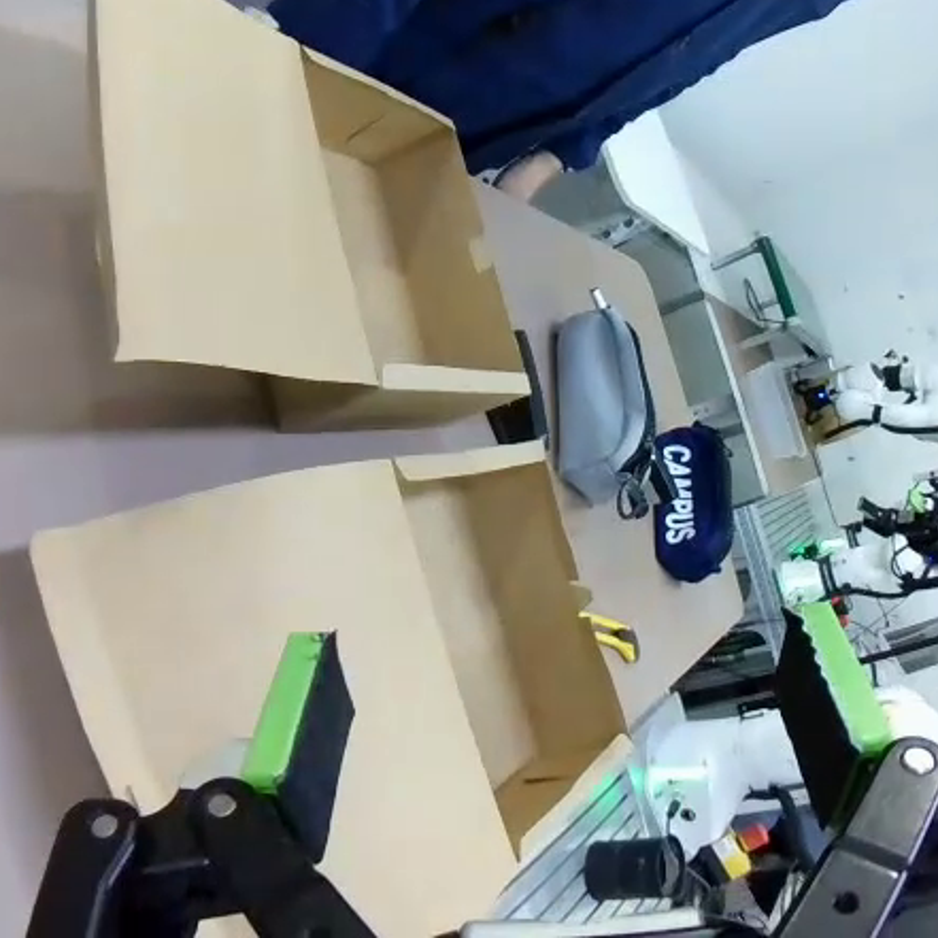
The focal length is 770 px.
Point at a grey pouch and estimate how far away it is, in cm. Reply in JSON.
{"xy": [603, 426], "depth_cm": 75.3}
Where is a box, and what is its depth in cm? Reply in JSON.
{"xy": [292, 230], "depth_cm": 38.6}
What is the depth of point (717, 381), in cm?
236.2
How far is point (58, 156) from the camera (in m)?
0.36
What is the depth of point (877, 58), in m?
2.45
